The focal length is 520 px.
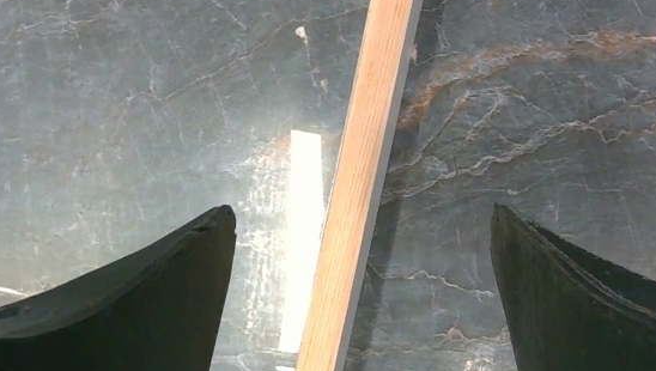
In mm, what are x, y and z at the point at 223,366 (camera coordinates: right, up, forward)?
(-48, -85, 251)

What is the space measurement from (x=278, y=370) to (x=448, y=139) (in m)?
0.130

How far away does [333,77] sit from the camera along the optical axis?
220 mm

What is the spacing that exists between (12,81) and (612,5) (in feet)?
0.931

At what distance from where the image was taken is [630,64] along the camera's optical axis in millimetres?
183

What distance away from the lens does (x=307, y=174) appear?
0.228 m

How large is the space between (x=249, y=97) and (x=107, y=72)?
0.077m

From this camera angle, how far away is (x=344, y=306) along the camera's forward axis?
20.5 centimetres

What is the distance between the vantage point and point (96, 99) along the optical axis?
0.849ft

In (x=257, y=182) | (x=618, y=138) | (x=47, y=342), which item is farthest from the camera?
(x=257, y=182)

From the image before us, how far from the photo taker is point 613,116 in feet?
0.614

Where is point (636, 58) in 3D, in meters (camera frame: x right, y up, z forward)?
(0.116, 0.048, 0.183)

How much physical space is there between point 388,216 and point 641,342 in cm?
15.3

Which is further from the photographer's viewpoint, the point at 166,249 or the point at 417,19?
the point at 417,19

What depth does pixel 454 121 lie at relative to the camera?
0.206 metres

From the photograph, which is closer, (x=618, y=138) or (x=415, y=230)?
(x=618, y=138)

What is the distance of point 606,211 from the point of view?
7.54 inches

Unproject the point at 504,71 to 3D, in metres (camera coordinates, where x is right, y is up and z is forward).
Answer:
(0.070, 0.045, 0.198)

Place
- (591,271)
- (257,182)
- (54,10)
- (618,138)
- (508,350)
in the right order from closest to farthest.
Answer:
(591,271) < (618,138) < (508,350) < (257,182) < (54,10)

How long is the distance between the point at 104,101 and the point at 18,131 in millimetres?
55

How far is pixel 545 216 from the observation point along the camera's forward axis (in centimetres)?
19.9

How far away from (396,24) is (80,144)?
0.560 ft

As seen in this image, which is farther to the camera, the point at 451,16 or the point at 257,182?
the point at 257,182
